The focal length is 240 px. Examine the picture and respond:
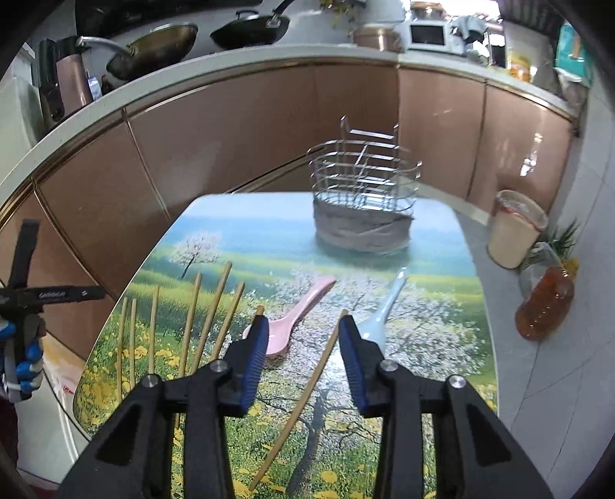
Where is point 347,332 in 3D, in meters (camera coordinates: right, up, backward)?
(0.020, -0.033, -0.102)

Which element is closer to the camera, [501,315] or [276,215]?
[276,215]

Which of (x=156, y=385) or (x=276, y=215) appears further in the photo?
(x=276, y=215)

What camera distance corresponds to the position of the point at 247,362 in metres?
0.082

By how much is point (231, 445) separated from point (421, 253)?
37.7cm

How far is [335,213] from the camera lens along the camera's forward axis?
31.8 centimetres

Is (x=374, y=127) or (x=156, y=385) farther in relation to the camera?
(x=374, y=127)

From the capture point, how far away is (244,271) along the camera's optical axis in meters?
0.373

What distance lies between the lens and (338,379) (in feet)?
0.782

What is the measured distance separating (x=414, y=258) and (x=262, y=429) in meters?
0.317

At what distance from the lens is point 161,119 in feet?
1.255

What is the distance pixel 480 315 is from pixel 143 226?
2.271 ft

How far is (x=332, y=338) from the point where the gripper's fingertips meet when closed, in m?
0.161

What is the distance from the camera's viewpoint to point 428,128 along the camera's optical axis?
91.6 cm

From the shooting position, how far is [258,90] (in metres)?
0.500

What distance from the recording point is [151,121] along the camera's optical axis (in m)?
0.369

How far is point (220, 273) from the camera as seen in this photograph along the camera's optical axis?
37.7 cm

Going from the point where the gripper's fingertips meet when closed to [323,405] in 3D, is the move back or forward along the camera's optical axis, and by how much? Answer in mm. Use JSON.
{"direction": "forward", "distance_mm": 90}

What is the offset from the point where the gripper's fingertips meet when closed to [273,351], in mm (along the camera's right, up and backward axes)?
(-38, -75, -136)

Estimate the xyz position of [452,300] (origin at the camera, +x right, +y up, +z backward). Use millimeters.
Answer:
(206, -58, -277)

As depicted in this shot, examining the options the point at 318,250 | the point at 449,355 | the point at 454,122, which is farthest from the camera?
the point at 454,122

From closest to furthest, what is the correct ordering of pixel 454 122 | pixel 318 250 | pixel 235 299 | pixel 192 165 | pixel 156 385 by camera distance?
pixel 156 385, pixel 235 299, pixel 318 250, pixel 192 165, pixel 454 122

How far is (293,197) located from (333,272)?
9.06 inches

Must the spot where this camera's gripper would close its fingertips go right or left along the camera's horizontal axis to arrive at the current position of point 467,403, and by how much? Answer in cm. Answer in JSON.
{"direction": "right", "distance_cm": 5.3}

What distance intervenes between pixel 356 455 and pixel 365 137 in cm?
104.1

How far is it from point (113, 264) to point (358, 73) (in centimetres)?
102.0

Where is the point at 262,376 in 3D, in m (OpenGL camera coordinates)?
(-0.049, -0.139, -0.252)
